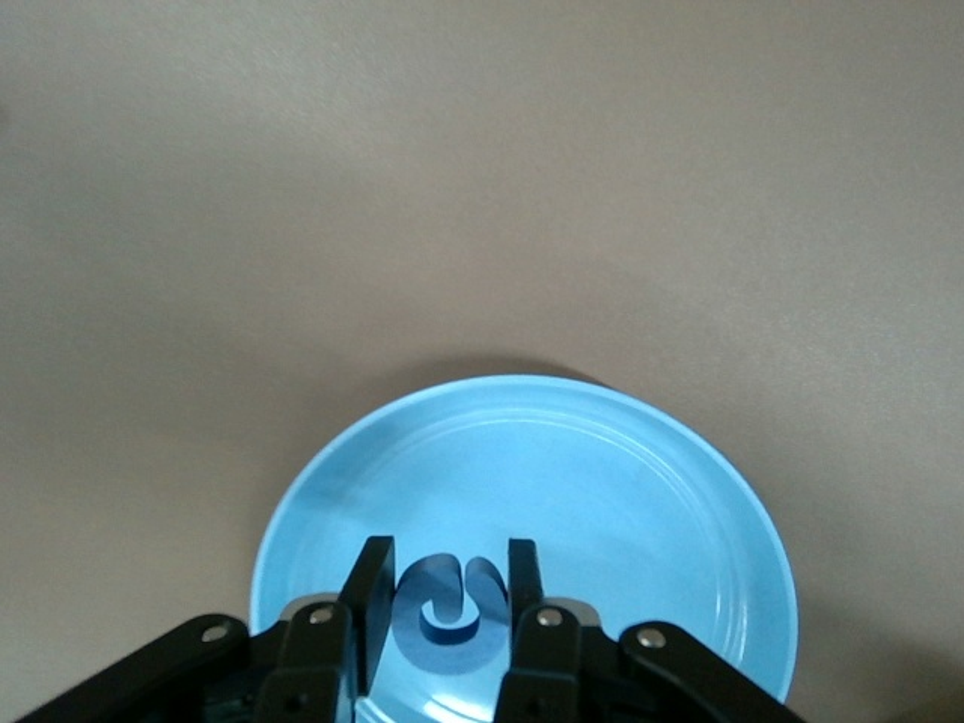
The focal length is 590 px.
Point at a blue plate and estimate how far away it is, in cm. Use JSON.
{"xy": [648, 527], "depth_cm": 22.1}
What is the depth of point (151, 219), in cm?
21.7
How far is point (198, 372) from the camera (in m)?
0.227
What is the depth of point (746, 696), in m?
0.093
